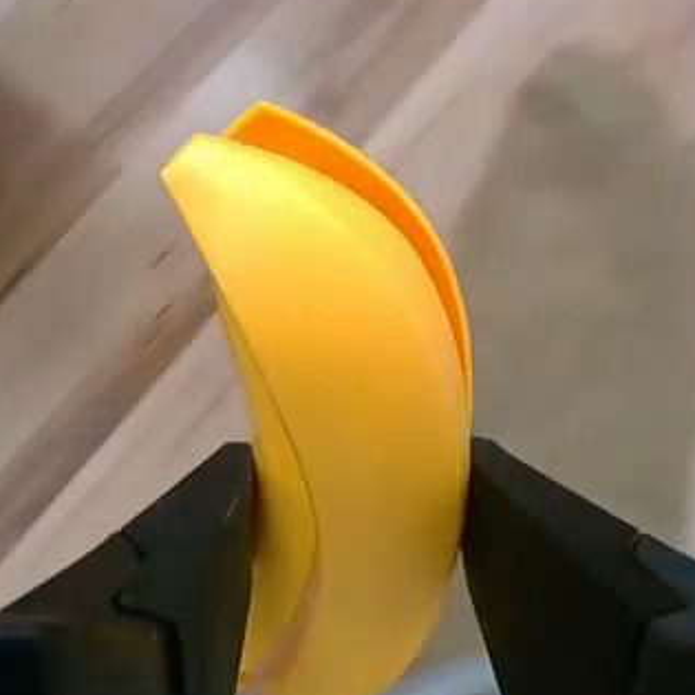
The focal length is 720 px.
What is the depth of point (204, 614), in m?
0.07
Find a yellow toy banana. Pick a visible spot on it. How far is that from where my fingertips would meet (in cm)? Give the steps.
Where the fingertips would meet: pixel (368, 479), depth ~ 11.0 cm
Yellow toy banana: pixel (314, 237), depth ~ 8.7 cm
Ahead = object depth - fingertip depth = 8.7 - 11.0 = -2.3 cm
Right of the fingertips ~ -0.9 cm
Down from the fingertips ~ -3.3 cm
Distance = sqrt(ahead**2 + right**2 + down**2) = sqrt((-2.3)**2 + (-0.9)**2 + (-3.3)**2) = 4.1 cm
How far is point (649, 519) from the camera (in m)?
0.26
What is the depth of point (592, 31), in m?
0.22
